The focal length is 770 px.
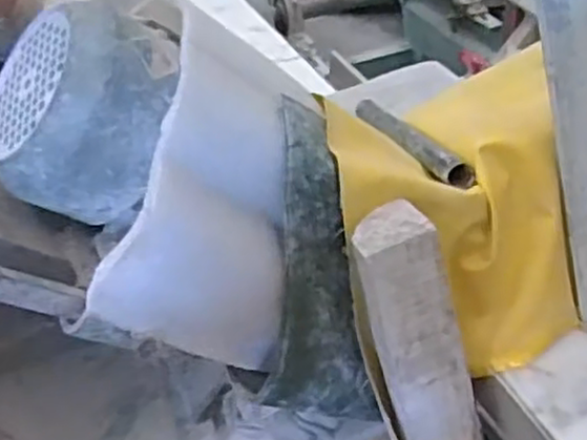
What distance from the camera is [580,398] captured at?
2.175 feet

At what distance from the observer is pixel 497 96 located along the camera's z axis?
755 millimetres

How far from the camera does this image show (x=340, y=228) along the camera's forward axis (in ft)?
2.115

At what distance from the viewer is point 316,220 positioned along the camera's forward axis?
62.5 centimetres

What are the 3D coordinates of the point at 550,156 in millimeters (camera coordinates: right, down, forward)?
(229, -55, 672)

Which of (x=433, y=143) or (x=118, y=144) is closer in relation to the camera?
(x=118, y=144)

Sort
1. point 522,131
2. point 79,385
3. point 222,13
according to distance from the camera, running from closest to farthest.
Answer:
point 522,131
point 79,385
point 222,13

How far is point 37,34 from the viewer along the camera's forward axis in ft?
1.926

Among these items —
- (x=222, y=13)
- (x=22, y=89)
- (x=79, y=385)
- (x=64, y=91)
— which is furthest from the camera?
(x=222, y=13)

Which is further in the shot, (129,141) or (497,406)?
(497,406)

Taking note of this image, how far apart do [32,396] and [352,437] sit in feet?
1.184

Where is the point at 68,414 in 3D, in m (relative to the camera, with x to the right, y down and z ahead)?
(-0.247, 0.216, 0.856)

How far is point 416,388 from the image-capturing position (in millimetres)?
648

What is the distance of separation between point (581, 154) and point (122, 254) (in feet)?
1.334

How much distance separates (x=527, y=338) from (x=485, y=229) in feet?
0.381

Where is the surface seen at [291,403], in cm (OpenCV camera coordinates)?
(-0.1, 14.8, 60.6)

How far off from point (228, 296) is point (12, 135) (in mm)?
187

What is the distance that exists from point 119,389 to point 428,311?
395mm

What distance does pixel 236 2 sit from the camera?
1407mm

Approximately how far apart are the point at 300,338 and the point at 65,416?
382mm

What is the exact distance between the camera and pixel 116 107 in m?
0.524

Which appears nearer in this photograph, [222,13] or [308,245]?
[308,245]

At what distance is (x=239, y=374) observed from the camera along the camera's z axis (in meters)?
0.626
